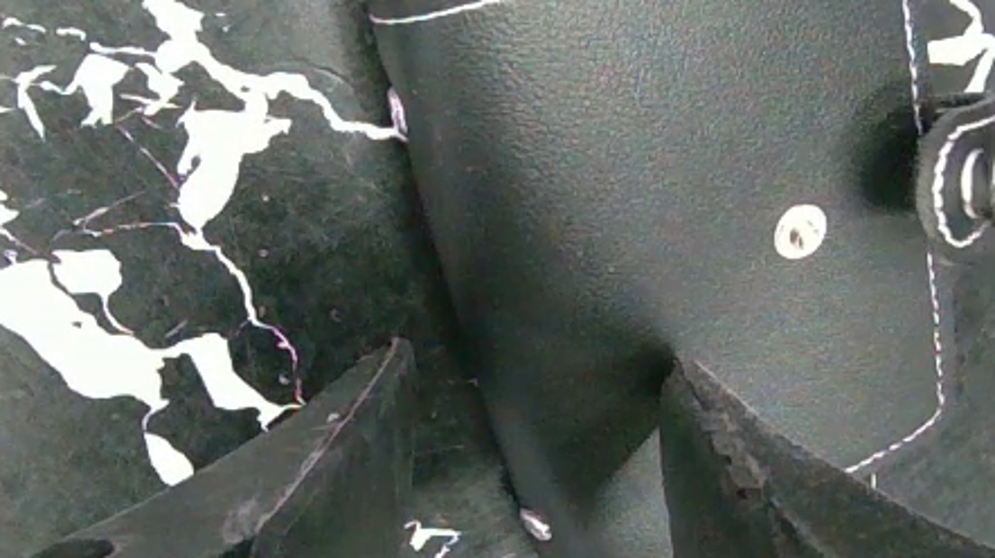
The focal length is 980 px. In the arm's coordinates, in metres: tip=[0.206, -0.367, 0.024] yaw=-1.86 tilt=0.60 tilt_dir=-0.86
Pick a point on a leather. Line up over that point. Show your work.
Leather: at (651, 75)
Spot straight below the gripper: (529, 368)
Offset right in the image ≈ 0.017 m
Offset up in the image ≈ 0.045 m
Image right, in the arm's axes = (cos(yaw), sin(yaw)) = (cos(-1.86), sin(-1.86)) = (-0.285, -0.958)
Image up, in the arm's axes = (-sin(yaw), cos(yaw)) = (0.958, -0.285)
Move = offset right × image right + offset up × image up = 0.017 × (-0.285, -0.958) + 0.045 × (0.958, -0.285) = (0.038, -0.029) m
Goal = tip + move = (0.206, -0.367) + (0.038, -0.029) = (0.244, -0.396) m
Distance to move = √(0.038² + (-0.029)²) = 0.048 m
Lined up before the move (within 0.02 m)? 0.048 ≥ 0.02, so no
